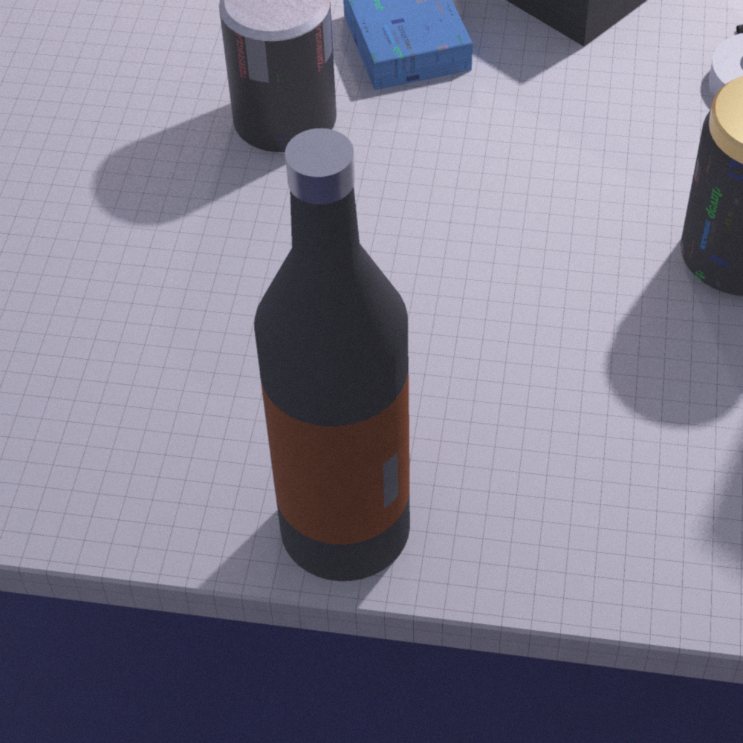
The bottle at pixel (334,377) further away than the can at pixel (278,68)?

no

The spot at (11,672) further away than the spot at (160,30)?

yes

The spot at (210,514) further away than the spot at (364,389)?

yes

Please estimate how far the can at pixel (278,68) lies from the bottle at pixel (334,377). [m]

0.36 m

How far back from the lens is the spot at (597,177)? [m]

1.10 m

The spot at (462,47) is less than 0.67 m from camera, true?

no

the camera and the spot at (246,59) less than 0.6 m apart?

no

how far away is the spot at (364,389) from the spot at (11,672)
[m]

1.19 m

